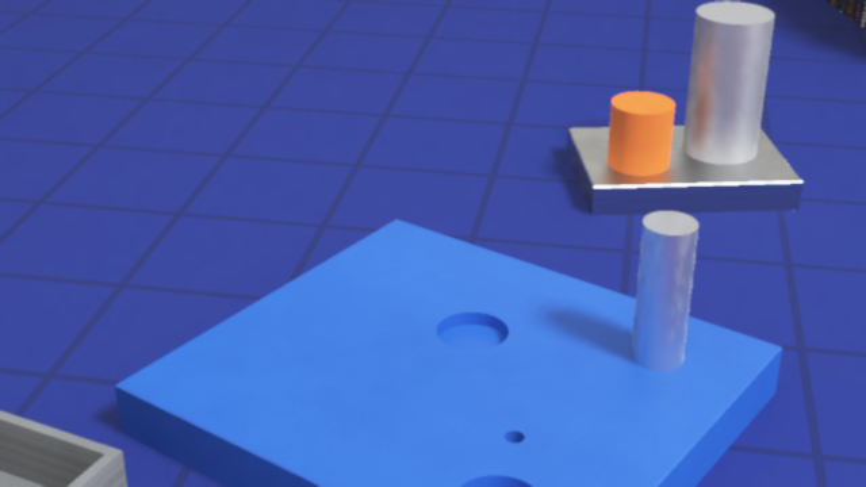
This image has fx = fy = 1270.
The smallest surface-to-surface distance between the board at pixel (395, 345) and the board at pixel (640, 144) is 0.072 metres.
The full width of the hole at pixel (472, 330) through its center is 0.021 metres.
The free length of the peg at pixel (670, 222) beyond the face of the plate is 0.043 metres.
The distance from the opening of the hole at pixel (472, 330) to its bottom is 0.004 metres.
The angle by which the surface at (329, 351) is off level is 0°.
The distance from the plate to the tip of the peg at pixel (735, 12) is 0.056 metres.
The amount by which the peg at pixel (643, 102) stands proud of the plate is 0.025 metres.
